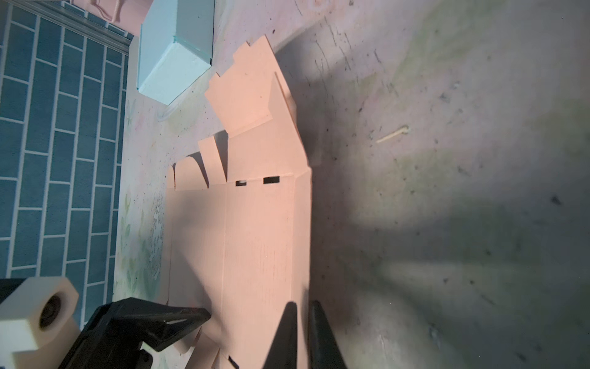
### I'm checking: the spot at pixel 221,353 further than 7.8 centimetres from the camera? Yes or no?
Yes.

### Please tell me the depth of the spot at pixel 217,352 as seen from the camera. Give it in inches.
Approximately 7.6 inches.

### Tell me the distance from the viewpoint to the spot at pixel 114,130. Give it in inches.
Approximately 24.6 inches.

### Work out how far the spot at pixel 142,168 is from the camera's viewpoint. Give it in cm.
Approximately 43.0 centimetres.

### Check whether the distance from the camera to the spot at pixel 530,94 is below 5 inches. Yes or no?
Yes.

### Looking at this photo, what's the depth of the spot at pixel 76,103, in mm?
Approximately 567 millimetres.

